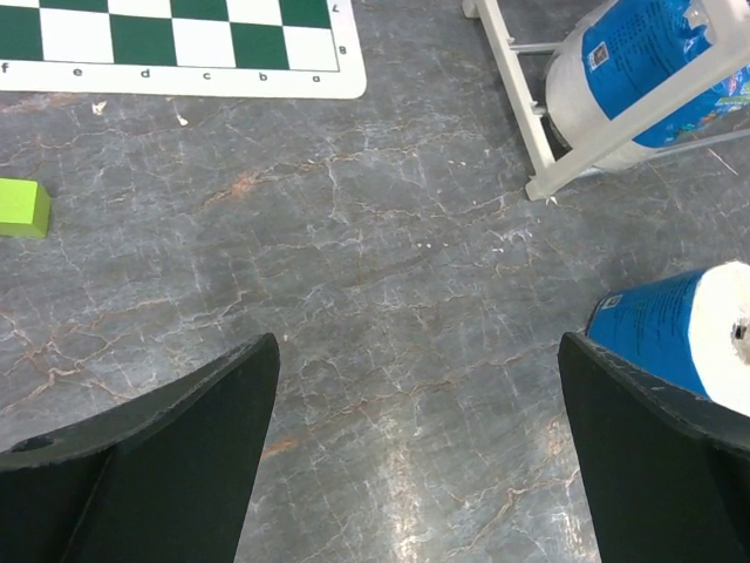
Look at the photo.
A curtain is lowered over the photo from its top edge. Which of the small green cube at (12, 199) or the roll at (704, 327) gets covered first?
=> the small green cube
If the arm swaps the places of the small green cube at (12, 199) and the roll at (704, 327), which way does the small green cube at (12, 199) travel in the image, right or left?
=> right
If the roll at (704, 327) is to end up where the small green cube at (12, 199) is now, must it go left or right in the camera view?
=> left
